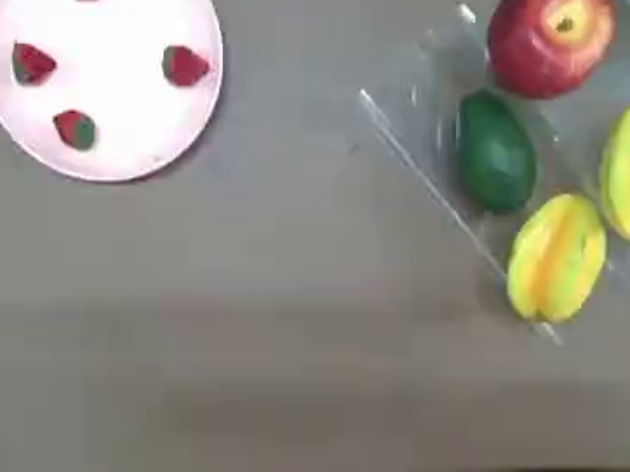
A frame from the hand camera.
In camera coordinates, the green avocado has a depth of 20.1 inches.
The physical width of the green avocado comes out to 2.4 inches.
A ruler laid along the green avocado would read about 3.6 inches.
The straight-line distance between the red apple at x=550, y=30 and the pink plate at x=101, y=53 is 13.8 inches.
